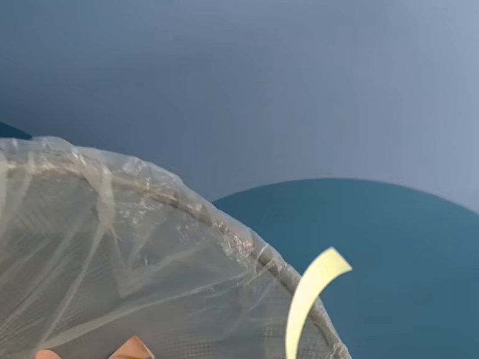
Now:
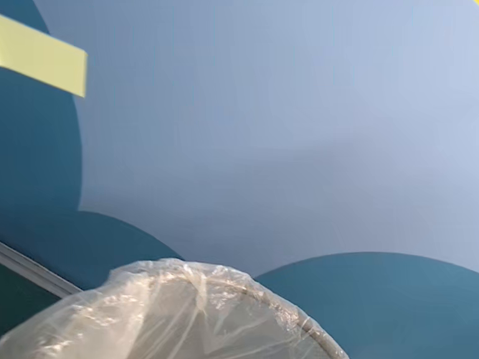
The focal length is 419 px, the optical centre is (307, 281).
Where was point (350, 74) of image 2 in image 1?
out of view
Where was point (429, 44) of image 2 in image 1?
out of view
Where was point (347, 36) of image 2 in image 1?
out of view
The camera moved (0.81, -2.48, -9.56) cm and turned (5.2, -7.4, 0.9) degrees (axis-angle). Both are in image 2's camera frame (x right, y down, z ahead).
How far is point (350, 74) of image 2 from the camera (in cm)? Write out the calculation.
In image 1: out of view, so can't triangulate
Depth: about 39.9 cm
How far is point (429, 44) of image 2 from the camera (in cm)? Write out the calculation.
In image 1: out of view, so can't triangulate
Depth: about 37.5 cm
